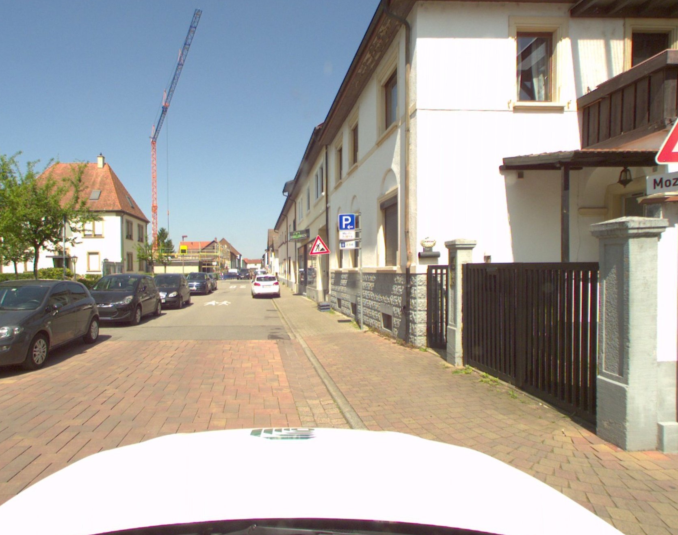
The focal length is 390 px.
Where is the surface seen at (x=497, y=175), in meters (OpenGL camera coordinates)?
(2.93, 1.73, -8.15)

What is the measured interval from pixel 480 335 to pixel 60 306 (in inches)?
283

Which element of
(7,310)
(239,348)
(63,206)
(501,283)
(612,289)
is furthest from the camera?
(63,206)

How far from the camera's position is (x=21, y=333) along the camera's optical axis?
5.57m

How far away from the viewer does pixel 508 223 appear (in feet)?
26.8

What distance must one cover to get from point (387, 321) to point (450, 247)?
3.74 metres

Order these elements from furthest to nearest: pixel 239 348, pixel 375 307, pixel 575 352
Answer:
1. pixel 375 307
2. pixel 239 348
3. pixel 575 352

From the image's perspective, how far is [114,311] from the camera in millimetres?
10671

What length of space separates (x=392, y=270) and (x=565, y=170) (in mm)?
3497

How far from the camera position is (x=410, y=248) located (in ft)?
26.5

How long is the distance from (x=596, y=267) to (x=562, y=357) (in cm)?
112

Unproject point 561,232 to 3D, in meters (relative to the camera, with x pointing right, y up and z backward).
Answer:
(4.17, 0.64, -8.40)

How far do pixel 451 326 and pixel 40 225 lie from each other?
13299 mm

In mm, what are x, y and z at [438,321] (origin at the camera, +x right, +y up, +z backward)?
(1749, -987, -7580)

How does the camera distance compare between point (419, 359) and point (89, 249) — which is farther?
point (89, 249)

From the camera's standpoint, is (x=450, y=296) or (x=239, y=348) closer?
(x=450, y=296)

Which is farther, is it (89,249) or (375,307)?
(89,249)

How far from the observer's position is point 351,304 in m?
12.8

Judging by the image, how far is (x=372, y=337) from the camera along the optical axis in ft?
29.8

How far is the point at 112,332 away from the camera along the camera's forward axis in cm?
997

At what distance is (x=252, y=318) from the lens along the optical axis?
13.7 meters

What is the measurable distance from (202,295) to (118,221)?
1671 centimetres

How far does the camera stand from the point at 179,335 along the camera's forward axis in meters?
9.59
